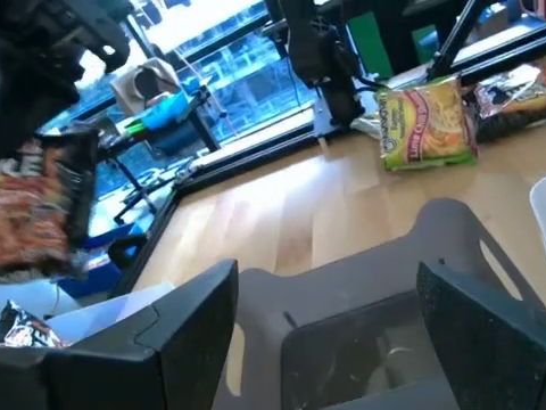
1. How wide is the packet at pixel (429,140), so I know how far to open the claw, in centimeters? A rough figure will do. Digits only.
10
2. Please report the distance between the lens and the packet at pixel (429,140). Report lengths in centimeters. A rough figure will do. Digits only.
44
